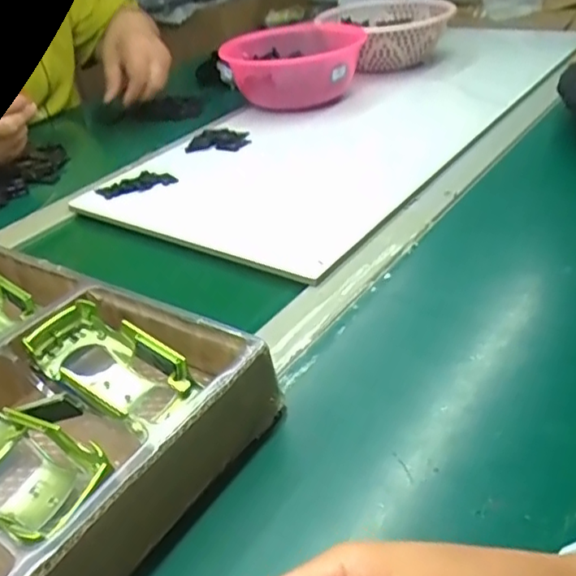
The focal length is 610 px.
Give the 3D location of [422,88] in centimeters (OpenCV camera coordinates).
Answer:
(18.5, -27.5, 85.4)

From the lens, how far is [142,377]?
1.300ft

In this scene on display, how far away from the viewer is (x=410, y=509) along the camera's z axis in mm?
312

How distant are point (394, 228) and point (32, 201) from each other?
41.5cm

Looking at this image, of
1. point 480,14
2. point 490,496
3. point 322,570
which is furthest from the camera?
point 480,14

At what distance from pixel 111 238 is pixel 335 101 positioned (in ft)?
1.202

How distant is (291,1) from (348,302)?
1.099m

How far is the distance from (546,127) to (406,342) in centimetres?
29.0

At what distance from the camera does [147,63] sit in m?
0.766

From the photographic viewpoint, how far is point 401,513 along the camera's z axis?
31.2 cm

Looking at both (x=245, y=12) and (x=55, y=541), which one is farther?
(x=245, y=12)

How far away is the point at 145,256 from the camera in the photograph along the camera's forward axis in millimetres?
589

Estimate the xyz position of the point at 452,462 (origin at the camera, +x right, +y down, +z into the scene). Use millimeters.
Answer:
(90, 95, 334)

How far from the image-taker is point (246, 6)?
4.300ft

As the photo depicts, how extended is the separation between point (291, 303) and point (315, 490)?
0.183 meters

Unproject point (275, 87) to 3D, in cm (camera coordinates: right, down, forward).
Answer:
(-1.5, -24.8, 76.2)

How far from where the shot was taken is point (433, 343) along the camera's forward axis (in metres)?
0.420

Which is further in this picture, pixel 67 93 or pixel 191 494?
pixel 67 93

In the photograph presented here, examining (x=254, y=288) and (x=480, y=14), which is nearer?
(x=254, y=288)

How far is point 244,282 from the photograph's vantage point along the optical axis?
1.706ft

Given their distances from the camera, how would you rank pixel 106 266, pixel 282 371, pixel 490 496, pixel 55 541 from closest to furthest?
pixel 55 541, pixel 490 496, pixel 282 371, pixel 106 266

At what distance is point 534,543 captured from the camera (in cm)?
29.7

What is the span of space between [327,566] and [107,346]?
9.96 inches
